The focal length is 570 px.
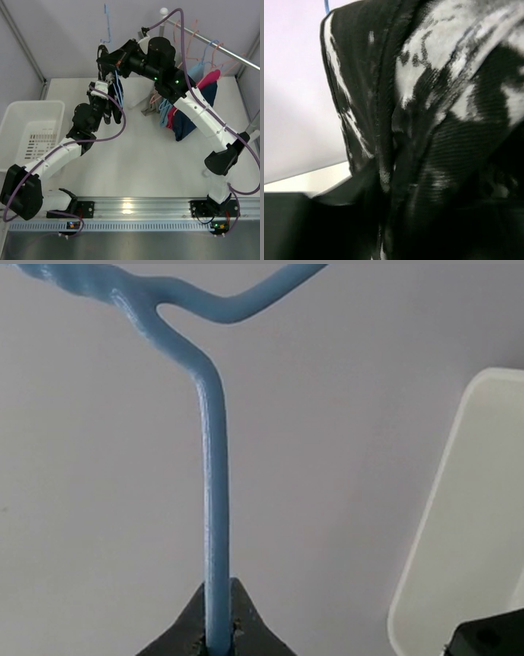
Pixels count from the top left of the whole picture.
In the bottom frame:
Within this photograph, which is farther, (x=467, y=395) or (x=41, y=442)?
(x=467, y=395)

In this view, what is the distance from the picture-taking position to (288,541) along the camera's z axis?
26.57 inches

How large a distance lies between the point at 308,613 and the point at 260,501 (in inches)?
6.34

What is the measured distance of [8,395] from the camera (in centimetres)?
58.2

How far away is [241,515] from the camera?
0.657 meters

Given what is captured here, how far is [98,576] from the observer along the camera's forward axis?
64.1cm

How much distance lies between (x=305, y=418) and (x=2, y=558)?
14.70 inches

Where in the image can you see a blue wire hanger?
(215,487)

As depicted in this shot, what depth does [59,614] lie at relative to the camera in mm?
643

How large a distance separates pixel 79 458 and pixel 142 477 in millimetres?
70

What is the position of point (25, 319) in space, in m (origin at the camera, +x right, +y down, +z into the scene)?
(-0.236, -0.140, 0.569)

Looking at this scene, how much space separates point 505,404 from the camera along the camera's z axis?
25.91 inches

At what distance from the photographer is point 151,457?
62.2 cm

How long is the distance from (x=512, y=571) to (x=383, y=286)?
381 mm

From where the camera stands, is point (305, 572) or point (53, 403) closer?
point (53, 403)

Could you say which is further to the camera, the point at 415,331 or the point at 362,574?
the point at 362,574

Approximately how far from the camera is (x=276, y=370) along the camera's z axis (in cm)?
62.8

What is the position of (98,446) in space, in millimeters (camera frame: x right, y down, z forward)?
(-176, -14, 610)
